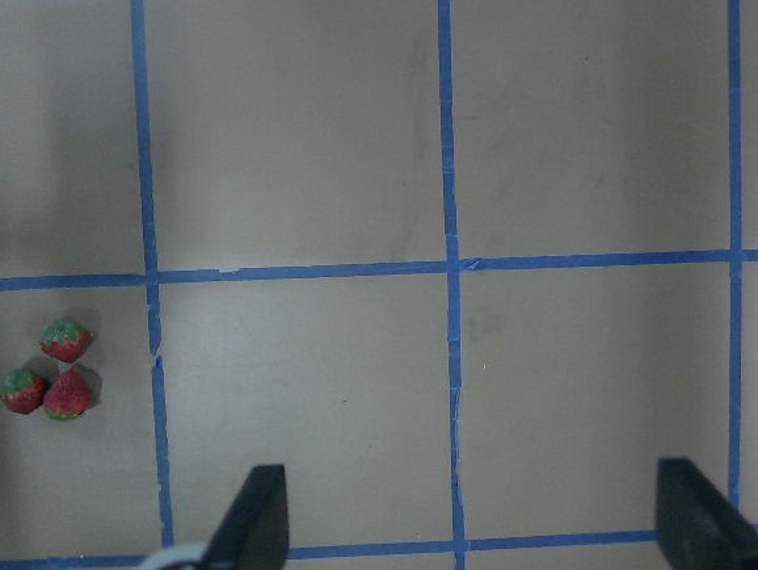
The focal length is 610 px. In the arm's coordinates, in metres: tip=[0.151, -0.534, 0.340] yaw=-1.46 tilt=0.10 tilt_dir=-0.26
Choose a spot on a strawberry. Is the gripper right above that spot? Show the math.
Strawberry: pixel (21, 389)
Where the gripper would land: (426, 324)
Offset right in the image ~ -0.313 m
Offset up in the image ~ -0.039 m
Image right, in the arm's axes = (cos(yaw), sin(yaw)) = (cos(-1.46), sin(-1.46)) = (0.111, -0.994)
Image up, in the arm's axes = (-sin(yaw), cos(yaw)) = (0.994, 0.111)
Move = offset right * image right + offset up * image up = -0.313 * (0.111, -0.994) + (-0.039) * (0.994, 0.111) = (-0.074, 0.307) m
Goal = tip + move = (0.151, -0.534) + (-0.074, 0.307) = (0.077, -0.227) m
Distance to move = sqrt((-0.074)**2 + 0.307**2) = 0.316 m
Lined up (within 0.02 m)? 0.316 >= 0.02, so no
